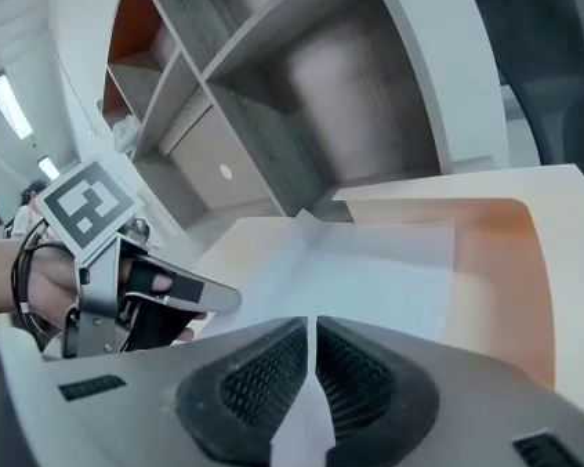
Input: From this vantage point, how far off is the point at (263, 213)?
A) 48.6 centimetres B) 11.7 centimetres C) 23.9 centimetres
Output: A
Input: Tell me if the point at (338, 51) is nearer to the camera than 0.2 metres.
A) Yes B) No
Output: B
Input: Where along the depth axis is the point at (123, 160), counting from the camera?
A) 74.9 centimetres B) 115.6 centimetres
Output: B
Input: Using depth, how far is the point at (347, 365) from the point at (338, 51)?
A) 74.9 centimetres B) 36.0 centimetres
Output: B
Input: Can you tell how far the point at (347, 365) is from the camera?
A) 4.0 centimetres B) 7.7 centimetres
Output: B
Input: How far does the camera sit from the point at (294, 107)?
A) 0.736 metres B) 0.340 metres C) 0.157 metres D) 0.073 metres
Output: B
